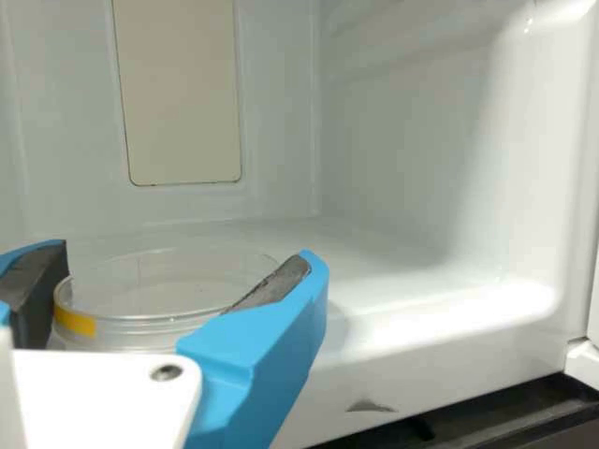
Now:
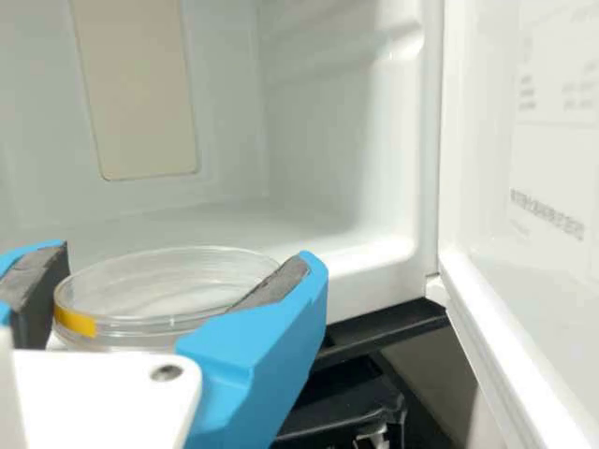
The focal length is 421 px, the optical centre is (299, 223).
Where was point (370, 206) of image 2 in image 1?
[476, 224]
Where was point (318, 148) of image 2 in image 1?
[393, 131]
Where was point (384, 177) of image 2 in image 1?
[508, 186]
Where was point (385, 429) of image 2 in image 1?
out of view
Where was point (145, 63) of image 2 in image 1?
out of view
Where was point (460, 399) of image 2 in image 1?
out of view
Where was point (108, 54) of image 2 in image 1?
out of view
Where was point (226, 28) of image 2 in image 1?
out of view
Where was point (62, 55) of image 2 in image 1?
out of view
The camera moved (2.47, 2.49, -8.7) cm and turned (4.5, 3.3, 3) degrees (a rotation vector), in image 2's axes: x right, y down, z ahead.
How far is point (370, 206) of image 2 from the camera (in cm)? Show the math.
In image 1: (476, 224)
Lens distortion: small
Without the rotation = (476, 224) rotated by (-4.5, -3.3, -3) degrees = (449, 248)
Disparity in x = 449 − 370 = 79 px
Pixels from centre = 449 − 299 = 150 px
Depth = (focal length × move right − pixels from centre × move ahead) / disparity = (421 × 2.47 − 150 × (-8.7)) / 79 = (1039.87 − (-1305)) / 79 = 2344.87 / 79 = 29.7 cm
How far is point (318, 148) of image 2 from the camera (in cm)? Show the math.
In image 1: (393, 131)
Lens distortion: small
Without the rotation = (393, 131) rotated by (-4.5, -3.3, -3) degrees = (363, 162)
Disparity in x = 363 − 318 = 45 px
Pixels from centre = 363 − 299 = 64 px
Depth = (focal length × move right − pixels from centre × move ahead) / disparity = (421 × 2.47 − 64 × (-8.7)) / 45 = (1039.87 − (-556.8)) / 45 = 1596.67 / 45 = 35.5 cm
